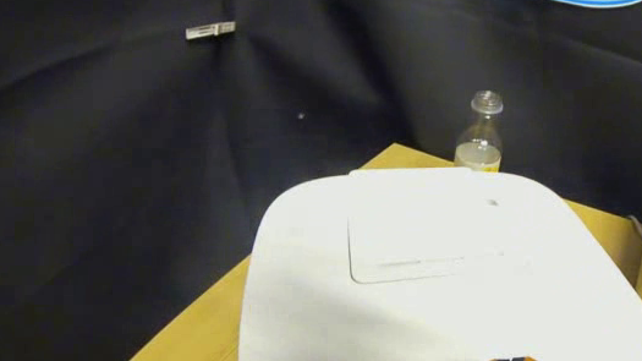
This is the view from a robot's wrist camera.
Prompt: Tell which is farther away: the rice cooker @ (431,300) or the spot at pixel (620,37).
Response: the spot at pixel (620,37)

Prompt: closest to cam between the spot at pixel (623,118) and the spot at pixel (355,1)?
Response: the spot at pixel (623,118)

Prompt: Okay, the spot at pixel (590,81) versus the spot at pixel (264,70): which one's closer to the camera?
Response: the spot at pixel (590,81)

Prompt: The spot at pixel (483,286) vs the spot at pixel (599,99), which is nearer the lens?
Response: the spot at pixel (483,286)

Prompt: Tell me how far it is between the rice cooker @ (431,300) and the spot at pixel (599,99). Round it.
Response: roughly 0.48 m

